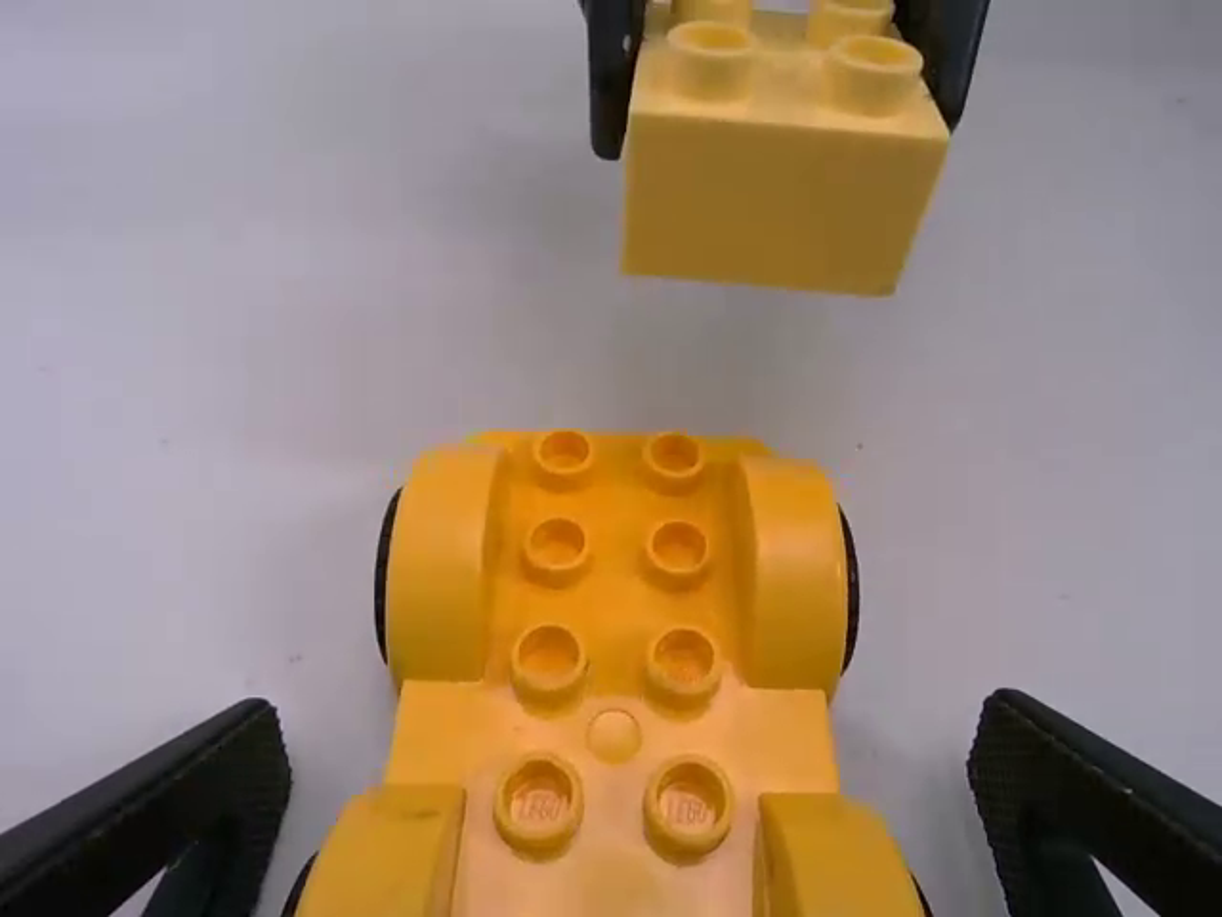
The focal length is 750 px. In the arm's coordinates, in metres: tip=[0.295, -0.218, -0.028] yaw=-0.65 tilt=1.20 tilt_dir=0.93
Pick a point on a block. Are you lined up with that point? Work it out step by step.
Block: pixel (787, 132)
Spot straight below the gripper: (631, 736)
Offset right in the picture ≈ 0.016 m
Offset up in the picture ≈ 0.036 m
Picture right, in the arm's axes = (cos(yaw), sin(yaw)) = (cos(-0.65), sin(-0.65)) = (0.796, -0.605)
Picture up, in the arm's axes = (-sin(yaw), cos(yaw)) = (0.605, 0.796)
Move = offset right × picture right + offset up × picture up = 0.016 × (0.796, -0.605) + 0.036 × (0.605, 0.796) = (0.035, 0.019) m
Target = tip + move = (0.295, -0.218) + (0.035, 0.019) = (0.330, -0.199) m
Length of the move = √(0.035² + 0.019²) = 0.040 m
Lined up (within 0.02 m)? 0.040 ≥ 0.02, so no
